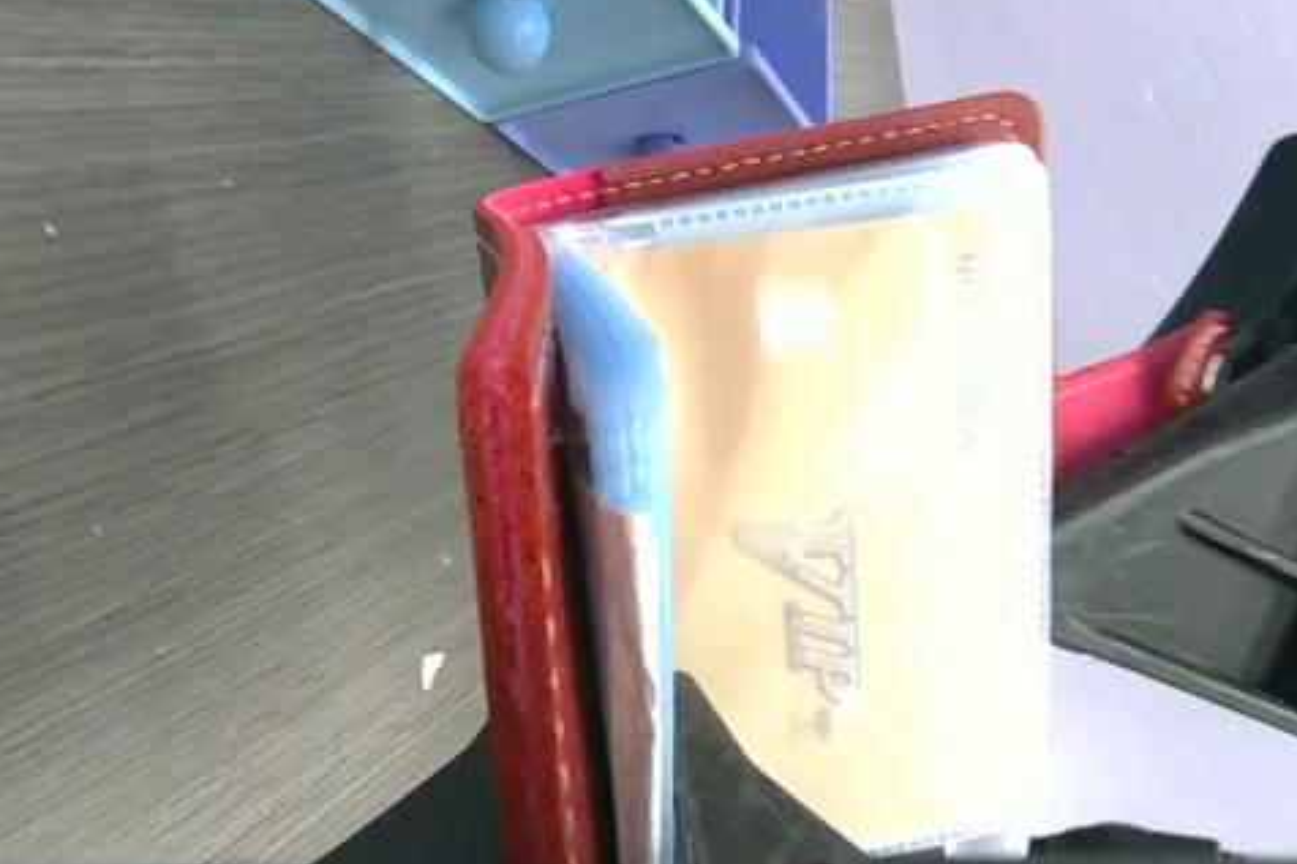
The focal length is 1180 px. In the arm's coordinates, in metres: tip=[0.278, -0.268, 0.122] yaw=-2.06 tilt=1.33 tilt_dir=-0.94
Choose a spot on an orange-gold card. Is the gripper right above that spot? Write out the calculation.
Orange-gold card: at (865, 541)
Where the gripper would land: (62, 707)
Gap right in the picture ≈ 0.010 m
Gap up in the picture ≈ 0.018 m
Picture right, in the arm's axes = (cos(yaw), sin(yaw)) = (cos(-2.06), sin(-2.06)) = (-0.470, -0.883)
Picture up, in the arm's axes = (-sin(yaw), cos(yaw)) = (0.883, -0.470)
Move = gap right * picture right + gap up * picture up = 0.010 * (-0.470, -0.883) + 0.018 * (0.883, -0.470) = (0.011, -0.017) m
New position = tip + move = (0.278, -0.268) + (0.011, -0.017) = (0.289, -0.285) m
Length of the move = sqrt(0.011^2 + (-0.017)^2) = 0.02025 m
Lined up (within 0.02 m)? 0.02025 >= 0.02, so no
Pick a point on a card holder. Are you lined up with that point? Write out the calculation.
Card holder: at (510, 568)
Where the gripper would land: (62, 707)
Gap right in the picture ≈ -0.067 m (measured in the arm's xy plane; from this camera angle, the point appears right of the landing spot)
Gap up in the picture ≈ 0.003 m
Picture right, in the arm's axes = (cos(yaw), sin(yaw)) = (cos(-2.06), sin(-2.06)) = (-0.470, -0.883)
Picture up, in the arm's axes = (-sin(yaw), cos(yaw)) = (0.883, -0.470)
Move = gap right * picture right + gap up * picture up = -0.067 * (-0.470, -0.883) + 0.003 * (0.883, -0.470) = (0.034, 0.058) m
New position = tip + move = (0.278, -0.268) + (0.034, 0.058) = (0.312, -0.210) m
Length of the move = sqrt(0.034^2 + 0.058^2) = 0.067 m
Lined up (within 0.02 m)? 0.067 >= 0.02, so no
